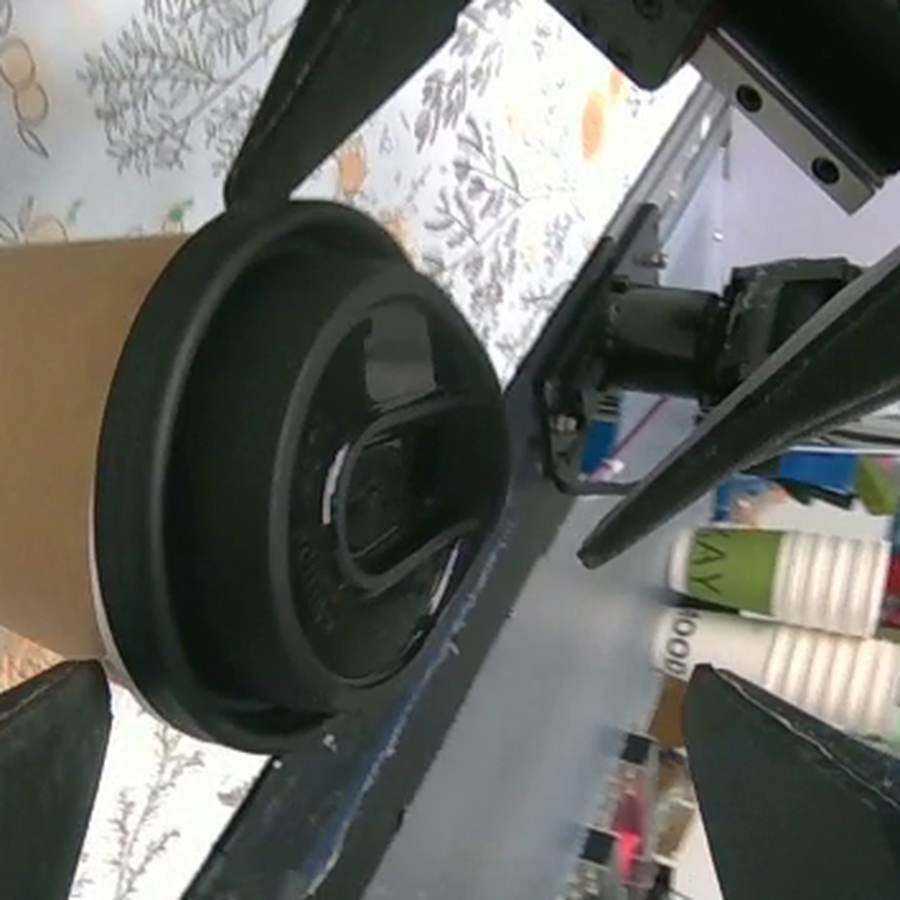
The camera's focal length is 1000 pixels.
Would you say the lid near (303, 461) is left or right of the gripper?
left
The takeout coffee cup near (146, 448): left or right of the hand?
left
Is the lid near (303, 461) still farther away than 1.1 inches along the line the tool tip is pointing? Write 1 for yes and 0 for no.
0
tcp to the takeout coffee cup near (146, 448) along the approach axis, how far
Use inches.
0.4 inches
